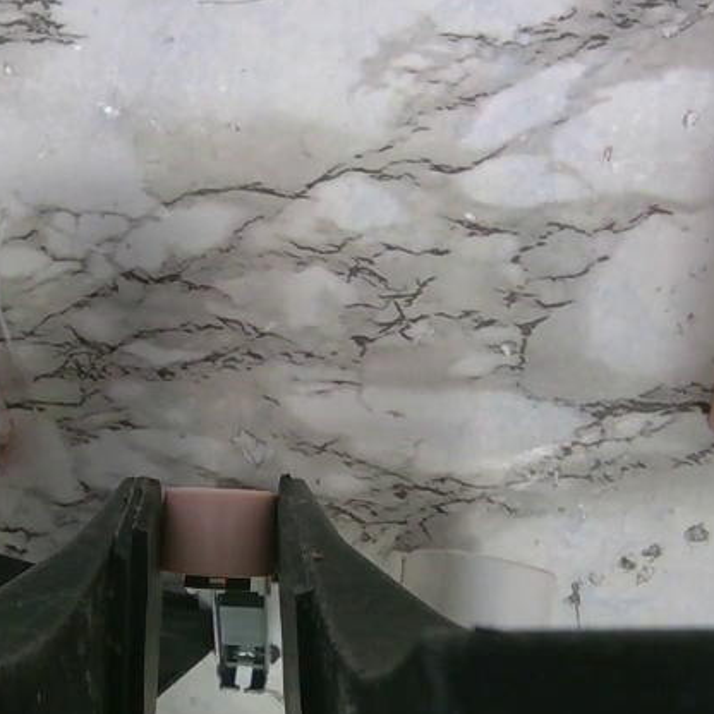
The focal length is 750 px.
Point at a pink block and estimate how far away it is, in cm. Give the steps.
Position in the image: (217, 529)
Opposite edges: (217, 575), (220, 489)
Apparent span = √((220 − 217)² + (575 − 489)²) = 86 px
Physical span ≈ 1.6 cm
Depth = focal length × physical span / apparent span = 750 × 1.6 / 86 = 14.0 cm
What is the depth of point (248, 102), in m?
0.18
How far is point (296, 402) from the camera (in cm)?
20.4
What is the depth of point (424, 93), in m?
0.18
